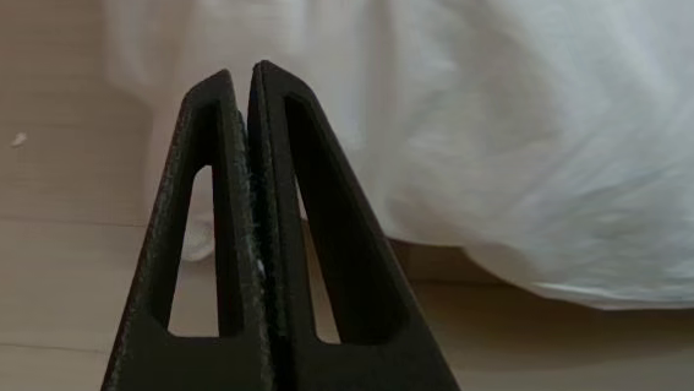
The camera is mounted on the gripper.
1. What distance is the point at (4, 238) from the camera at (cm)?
Seen from the camera, the point at (4, 238) lies at a depth of 96 cm.
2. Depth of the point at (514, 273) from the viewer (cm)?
The distance between the lens and the point at (514, 273) is 73 cm.
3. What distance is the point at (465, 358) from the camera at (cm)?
The point at (465, 358) is at a depth of 92 cm.
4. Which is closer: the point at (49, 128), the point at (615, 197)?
Measured from the camera, the closer of the point at (49, 128) and the point at (615, 197) is the point at (615, 197).
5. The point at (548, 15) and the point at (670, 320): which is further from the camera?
Comparing the point at (548, 15) with the point at (670, 320), the object at greater depth is the point at (670, 320).
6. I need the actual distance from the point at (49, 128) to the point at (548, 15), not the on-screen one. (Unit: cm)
The point at (49, 128) and the point at (548, 15) are 78 cm apart.
